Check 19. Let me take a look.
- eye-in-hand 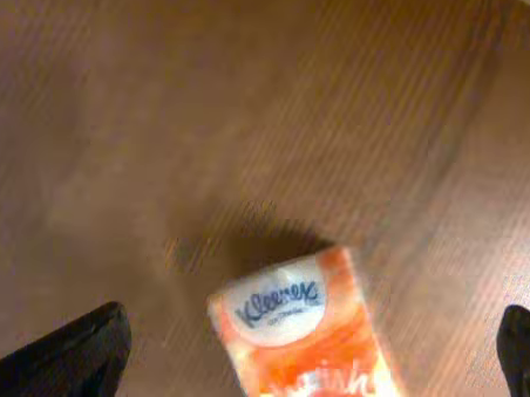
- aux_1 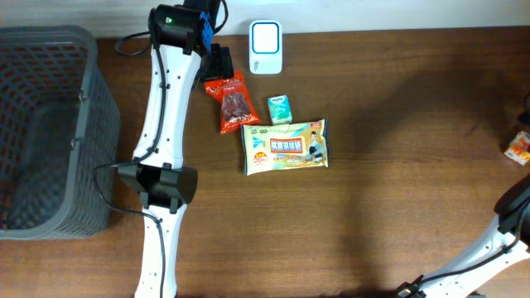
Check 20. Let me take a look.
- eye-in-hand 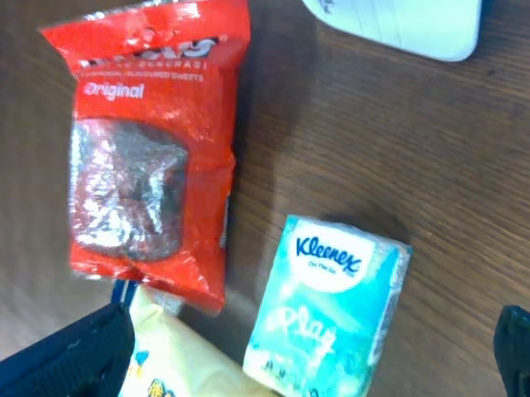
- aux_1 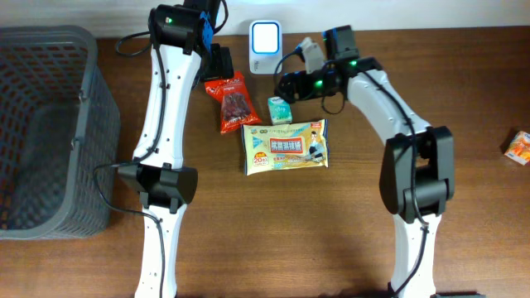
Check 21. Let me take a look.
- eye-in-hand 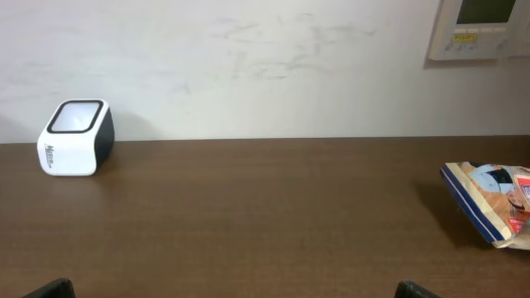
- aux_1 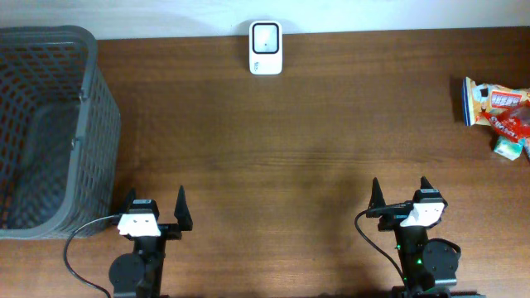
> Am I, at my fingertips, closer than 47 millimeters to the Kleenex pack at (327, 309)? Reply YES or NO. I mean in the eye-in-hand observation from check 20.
NO
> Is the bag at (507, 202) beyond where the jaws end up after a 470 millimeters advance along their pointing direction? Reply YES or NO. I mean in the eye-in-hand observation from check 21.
NO
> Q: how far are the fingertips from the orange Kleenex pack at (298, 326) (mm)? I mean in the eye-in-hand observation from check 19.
65
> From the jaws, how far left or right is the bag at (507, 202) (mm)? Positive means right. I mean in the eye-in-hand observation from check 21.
288
